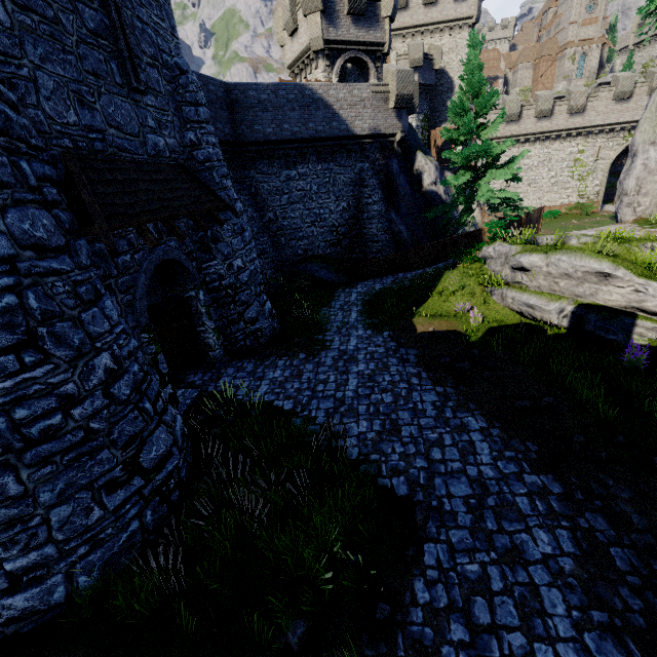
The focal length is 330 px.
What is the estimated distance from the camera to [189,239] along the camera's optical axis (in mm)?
10375

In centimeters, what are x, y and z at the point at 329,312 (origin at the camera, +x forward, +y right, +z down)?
(1551, 2, -75)

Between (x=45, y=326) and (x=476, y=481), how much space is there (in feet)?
24.8

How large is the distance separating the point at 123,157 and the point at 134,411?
19.3 feet

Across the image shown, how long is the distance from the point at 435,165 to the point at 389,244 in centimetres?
680

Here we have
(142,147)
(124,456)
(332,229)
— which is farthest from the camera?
(332,229)

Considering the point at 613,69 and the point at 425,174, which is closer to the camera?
the point at 425,174

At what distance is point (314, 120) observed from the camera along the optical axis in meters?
18.3

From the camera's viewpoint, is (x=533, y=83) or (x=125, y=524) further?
(x=533, y=83)

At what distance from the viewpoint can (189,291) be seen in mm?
10672

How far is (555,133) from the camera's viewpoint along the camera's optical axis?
33.4 metres

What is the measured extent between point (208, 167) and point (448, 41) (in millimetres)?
39952

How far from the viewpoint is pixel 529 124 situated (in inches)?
1305

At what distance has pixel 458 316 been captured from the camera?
13250 mm

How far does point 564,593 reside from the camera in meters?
4.54

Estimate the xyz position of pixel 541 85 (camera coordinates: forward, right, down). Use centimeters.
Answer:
(6638, 4304, -4906)

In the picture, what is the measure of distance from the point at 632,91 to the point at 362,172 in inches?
1244

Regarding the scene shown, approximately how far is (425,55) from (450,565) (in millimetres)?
43444

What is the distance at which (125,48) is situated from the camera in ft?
25.6

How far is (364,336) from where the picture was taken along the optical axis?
12695mm

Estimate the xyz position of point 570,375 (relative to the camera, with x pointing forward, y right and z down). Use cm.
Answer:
(838, 617, 119)

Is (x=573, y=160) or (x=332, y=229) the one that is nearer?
(x=332, y=229)

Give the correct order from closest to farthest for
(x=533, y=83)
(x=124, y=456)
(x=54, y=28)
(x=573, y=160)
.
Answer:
(x=124, y=456)
(x=54, y=28)
(x=573, y=160)
(x=533, y=83)
